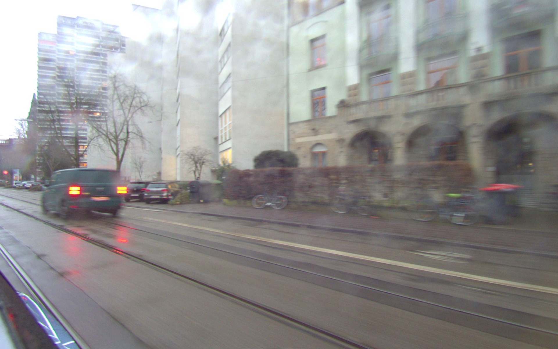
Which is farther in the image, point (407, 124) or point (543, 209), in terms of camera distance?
point (407, 124)

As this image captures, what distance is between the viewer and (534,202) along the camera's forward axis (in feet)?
39.6

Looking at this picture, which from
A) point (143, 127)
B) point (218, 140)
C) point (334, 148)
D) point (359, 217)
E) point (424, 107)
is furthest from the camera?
point (143, 127)

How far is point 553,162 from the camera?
11.5m

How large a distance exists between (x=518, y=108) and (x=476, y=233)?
6474 millimetres

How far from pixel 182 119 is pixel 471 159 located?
2626 centimetres

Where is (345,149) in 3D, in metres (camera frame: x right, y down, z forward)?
(3.91, -1.28, 15.88)

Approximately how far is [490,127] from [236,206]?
475 inches

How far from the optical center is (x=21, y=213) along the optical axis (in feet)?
45.3

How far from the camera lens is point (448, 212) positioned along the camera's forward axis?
9001 millimetres

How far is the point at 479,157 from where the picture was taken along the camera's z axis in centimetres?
1186

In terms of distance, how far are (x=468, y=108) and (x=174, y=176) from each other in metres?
31.3

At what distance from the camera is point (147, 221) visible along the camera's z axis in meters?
10.8

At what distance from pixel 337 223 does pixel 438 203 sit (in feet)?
10.5

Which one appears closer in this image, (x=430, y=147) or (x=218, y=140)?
(x=430, y=147)

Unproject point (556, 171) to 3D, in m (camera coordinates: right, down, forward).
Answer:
(11.10, -0.09, 11.41)

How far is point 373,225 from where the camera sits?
10.5m

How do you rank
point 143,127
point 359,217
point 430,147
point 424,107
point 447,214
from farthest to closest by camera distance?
point 143,127
point 430,147
point 424,107
point 359,217
point 447,214

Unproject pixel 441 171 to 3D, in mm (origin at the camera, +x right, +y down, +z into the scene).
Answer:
(5311, -73, 9255)

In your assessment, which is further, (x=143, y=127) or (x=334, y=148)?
(x=143, y=127)

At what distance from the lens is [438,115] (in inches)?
502

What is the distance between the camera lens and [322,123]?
1915 cm

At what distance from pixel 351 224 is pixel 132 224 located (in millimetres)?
7450
